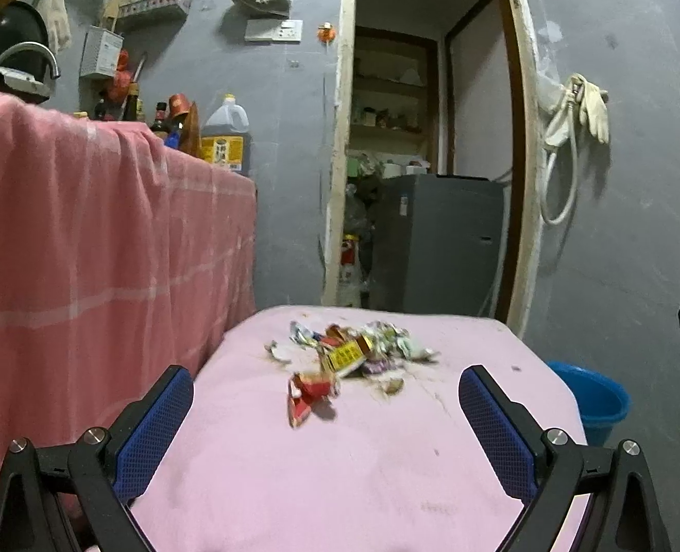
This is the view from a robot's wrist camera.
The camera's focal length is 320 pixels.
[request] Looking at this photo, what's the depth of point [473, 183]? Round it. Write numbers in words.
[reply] one hundred twenty-nine centimetres
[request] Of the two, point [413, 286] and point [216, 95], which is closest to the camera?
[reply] point [216, 95]
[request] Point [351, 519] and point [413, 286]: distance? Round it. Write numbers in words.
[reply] one hundred twenty-two centimetres
